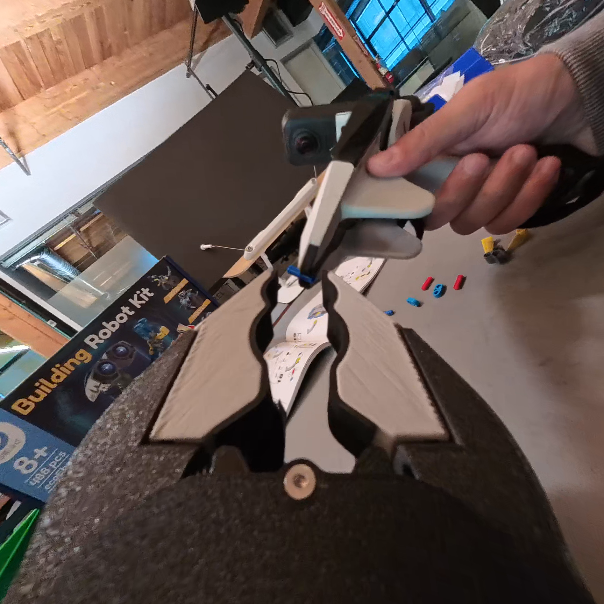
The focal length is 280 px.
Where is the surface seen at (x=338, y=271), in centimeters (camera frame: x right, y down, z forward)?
(6.4, -5.6, 50.3)

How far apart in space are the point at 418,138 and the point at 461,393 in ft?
0.46

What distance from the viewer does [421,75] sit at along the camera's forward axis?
4334 mm

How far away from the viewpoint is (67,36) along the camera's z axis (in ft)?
9.36

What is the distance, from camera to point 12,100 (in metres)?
2.95

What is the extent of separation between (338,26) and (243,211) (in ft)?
15.21

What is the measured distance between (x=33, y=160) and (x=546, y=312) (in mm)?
4496

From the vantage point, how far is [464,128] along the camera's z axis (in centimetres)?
15.2

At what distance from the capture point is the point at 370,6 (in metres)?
4.82

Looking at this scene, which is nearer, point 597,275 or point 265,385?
point 265,385

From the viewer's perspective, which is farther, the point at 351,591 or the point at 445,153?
the point at 445,153

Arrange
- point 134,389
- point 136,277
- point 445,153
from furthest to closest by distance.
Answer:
point 136,277
point 445,153
point 134,389

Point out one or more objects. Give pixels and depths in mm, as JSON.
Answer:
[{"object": "printed box", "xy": [89, 363], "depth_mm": 372}, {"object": "open booklet", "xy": [296, 355], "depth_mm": 340}]

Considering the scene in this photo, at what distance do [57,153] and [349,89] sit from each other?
3.41m

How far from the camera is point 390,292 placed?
32.2 cm

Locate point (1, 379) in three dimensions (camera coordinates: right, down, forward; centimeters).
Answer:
(-430.4, 110.4, 408.9)

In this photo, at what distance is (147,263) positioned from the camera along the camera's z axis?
12.919 ft

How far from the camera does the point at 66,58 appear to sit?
9.974 feet
